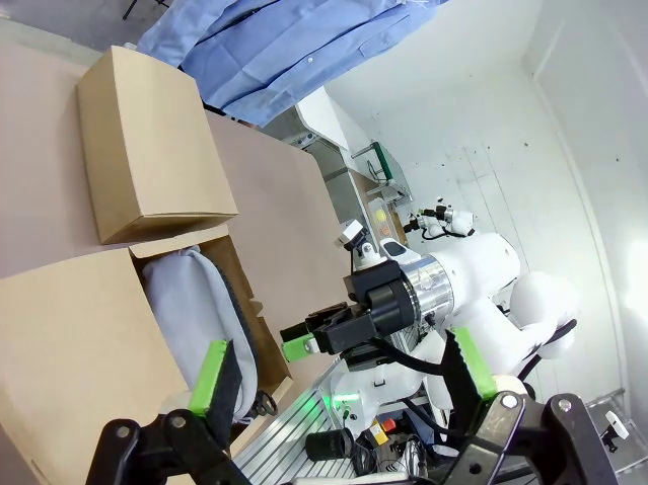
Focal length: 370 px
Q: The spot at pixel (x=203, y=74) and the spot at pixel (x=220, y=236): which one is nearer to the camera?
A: That's the spot at pixel (x=220, y=236).
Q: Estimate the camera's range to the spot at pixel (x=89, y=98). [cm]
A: 37.2cm from the camera.
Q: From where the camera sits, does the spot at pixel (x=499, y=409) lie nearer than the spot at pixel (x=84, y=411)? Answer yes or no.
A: Yes
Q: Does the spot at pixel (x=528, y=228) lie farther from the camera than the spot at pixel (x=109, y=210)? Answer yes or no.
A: Yes
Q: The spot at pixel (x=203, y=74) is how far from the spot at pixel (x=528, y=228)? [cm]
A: approx 308.5cm
